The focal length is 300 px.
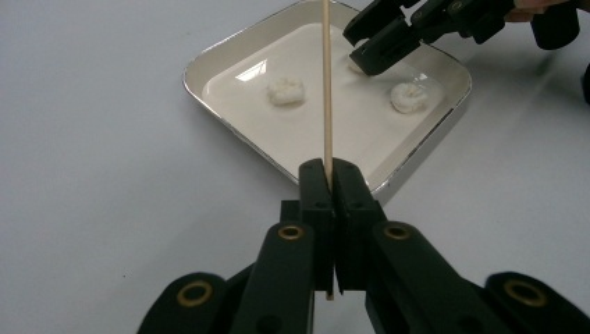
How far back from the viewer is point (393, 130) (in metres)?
0.19

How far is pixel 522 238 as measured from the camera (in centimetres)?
15.5

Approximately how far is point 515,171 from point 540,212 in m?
0.03

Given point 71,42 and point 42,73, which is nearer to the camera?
point 42,73

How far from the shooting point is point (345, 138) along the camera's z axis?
18.8 cm

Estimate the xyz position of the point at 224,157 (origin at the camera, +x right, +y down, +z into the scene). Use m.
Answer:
(-0.042, -0.006, 0.180)

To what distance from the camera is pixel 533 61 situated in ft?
0.78

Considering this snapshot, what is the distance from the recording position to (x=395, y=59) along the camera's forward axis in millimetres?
198

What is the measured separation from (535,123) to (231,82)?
0.686 feet

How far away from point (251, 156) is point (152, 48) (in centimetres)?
13.7

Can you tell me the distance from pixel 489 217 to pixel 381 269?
13.1 centimetres

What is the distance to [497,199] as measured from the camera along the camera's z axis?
0.551 feet

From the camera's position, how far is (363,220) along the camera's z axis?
7.4 cm

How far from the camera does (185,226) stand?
15.5 centimetres

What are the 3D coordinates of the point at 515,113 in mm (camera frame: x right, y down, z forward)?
(152, -37, 206)

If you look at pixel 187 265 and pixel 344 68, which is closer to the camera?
pixel 187 265

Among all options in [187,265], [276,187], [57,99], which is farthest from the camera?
[57,99]

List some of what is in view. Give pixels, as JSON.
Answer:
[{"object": "thin wooden skewer", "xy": [324, 84]}]
